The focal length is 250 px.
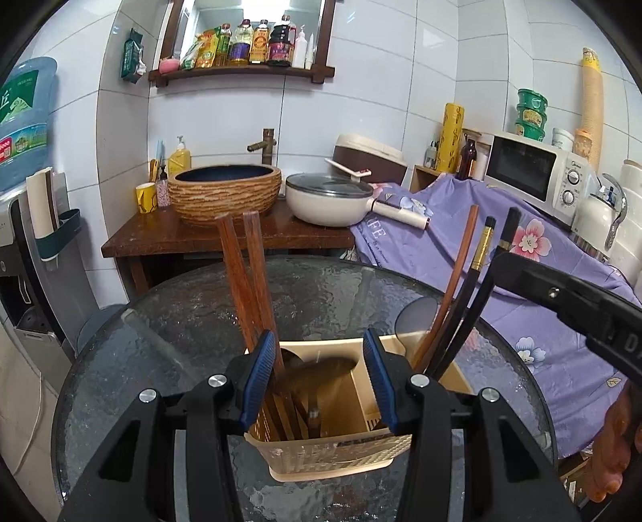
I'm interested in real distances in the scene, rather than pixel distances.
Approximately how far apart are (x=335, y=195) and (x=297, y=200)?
11.6cm

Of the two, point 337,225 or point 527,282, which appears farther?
point 337,225

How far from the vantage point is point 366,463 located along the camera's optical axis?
0.18 meters

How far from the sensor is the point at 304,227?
74.3cm

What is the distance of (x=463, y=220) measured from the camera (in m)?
0.78

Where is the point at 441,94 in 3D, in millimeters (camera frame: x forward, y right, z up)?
(936, 648, 938)

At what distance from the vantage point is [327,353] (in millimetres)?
164

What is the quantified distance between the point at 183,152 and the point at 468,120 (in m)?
1.34

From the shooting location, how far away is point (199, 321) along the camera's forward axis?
14.49 inches

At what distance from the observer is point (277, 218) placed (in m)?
0.78

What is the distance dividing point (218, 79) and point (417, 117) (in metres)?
0.96

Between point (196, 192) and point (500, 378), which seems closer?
point (500, 378)

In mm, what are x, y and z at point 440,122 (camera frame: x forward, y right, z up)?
(1026, 644, 795)

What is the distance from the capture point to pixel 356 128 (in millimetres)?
983

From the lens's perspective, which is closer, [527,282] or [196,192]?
[527,282]

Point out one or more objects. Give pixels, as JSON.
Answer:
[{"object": "white microwave oven", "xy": [538, 172]}]

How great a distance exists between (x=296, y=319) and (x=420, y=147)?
3.752 feet

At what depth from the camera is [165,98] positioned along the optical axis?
69.1 centimetres
